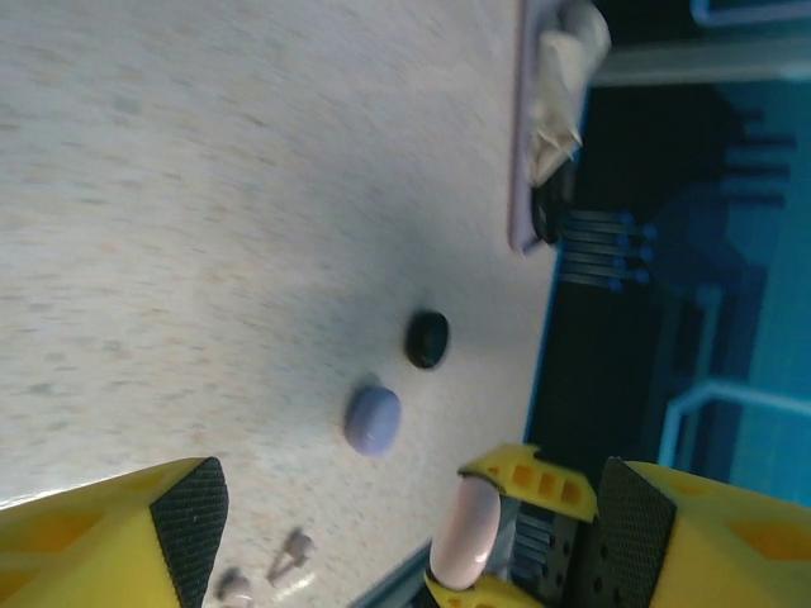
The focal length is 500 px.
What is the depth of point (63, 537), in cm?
6.1
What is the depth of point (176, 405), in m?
0.218
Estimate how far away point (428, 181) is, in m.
0.388
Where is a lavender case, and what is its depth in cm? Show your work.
Location: (373, 421)
Endpoints: (360, 452), (382, 386)
Size in the image = sqrt((382 - 360)**2 + (452 - 386)**2) = 70 px
True size ~ 4.7 cm
Depth = focal length * true size / size in the image = 500 * 4.7 / 70 = 33.6 cm
